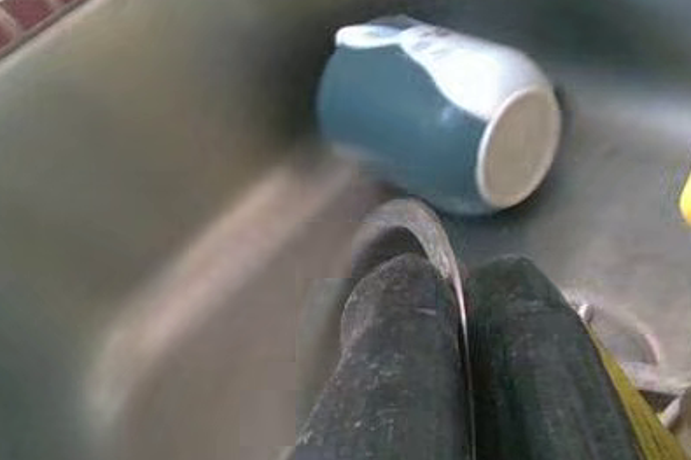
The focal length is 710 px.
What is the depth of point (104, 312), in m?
0.33
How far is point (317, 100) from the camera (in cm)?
36.8
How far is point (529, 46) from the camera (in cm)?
34.3
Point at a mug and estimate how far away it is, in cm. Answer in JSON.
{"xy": [448, 111], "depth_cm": 29.3}
